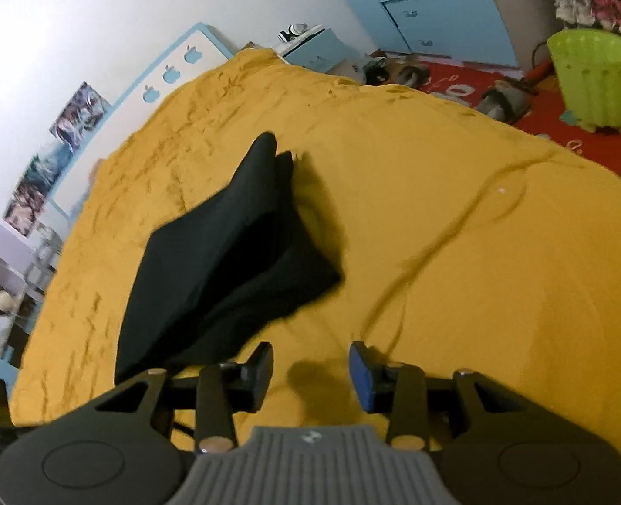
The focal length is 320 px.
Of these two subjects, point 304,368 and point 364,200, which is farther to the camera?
point 364,200

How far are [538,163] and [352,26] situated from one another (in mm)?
2078

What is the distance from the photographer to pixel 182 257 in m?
0.29

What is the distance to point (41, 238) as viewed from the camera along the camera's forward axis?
1.80m

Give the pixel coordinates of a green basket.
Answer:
(594, 76)

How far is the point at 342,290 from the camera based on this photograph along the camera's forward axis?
0.626ft

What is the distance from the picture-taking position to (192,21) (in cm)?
145.4

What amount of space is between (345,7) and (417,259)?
2.14 meters

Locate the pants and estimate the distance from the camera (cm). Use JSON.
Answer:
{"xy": [229, 259], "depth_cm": 20.8}

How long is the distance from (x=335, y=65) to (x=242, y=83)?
2.073 ft

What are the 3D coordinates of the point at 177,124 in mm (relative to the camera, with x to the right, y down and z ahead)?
(-558, -547, 1225)

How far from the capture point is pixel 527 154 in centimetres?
18.6

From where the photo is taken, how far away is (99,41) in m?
1.32

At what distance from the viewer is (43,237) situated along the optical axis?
1806 mm

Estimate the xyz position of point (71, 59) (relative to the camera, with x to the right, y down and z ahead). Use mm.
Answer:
(-1427, -1187, 1303)

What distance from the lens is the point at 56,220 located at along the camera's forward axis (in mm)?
1790

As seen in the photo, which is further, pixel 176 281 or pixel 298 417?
pixel 176 281

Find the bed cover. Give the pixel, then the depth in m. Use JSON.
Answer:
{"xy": [469, 241], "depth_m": 0.162}

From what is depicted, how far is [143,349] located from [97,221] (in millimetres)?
1319

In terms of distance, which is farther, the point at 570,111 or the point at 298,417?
the point at 570,111
